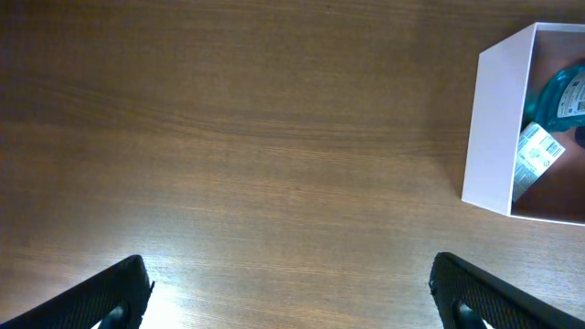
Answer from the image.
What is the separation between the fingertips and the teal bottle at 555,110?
0.399m
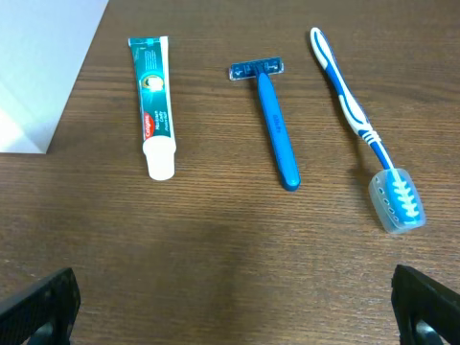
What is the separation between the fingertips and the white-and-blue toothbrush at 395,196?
0.125m
